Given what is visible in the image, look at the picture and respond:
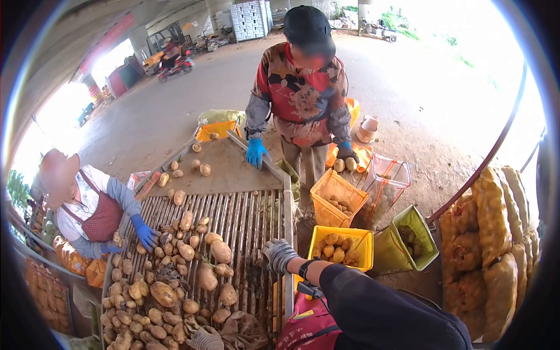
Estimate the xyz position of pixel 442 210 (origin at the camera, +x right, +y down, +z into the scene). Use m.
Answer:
(1.418, 0.264, 1.026)

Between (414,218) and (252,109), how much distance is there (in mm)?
1051

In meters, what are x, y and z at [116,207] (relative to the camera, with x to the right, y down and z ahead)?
(-0.870, 0.151, 0.665)

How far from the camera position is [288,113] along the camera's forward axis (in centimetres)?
80.0

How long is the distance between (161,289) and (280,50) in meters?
1.055

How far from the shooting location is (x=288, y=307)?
44.3 cm

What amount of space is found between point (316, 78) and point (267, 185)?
520 mm

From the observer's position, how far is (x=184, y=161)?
3.233 feet

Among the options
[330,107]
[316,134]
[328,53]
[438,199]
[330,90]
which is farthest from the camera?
[438,199]

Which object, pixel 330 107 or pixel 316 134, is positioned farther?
pixel 316 134

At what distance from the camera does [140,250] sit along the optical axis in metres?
0.617

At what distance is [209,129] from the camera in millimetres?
1279

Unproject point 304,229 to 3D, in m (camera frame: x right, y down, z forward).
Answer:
(0.227, 0.422, 1.460)

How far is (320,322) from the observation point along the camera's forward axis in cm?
33.4

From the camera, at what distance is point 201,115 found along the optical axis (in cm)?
229.1

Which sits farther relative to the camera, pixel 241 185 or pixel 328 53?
pixel 241 185

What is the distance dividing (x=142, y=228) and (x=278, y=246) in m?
0.644

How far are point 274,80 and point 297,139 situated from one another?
1.096ft

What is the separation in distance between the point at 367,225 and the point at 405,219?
0.411m

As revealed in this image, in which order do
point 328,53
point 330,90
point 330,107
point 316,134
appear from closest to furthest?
point 328,53 → point 330,90 → point 330,107 → point 316,134

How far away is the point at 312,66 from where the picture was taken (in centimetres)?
59.6

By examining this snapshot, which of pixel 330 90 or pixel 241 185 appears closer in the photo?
pixel 330 90

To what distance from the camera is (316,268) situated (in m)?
0.390
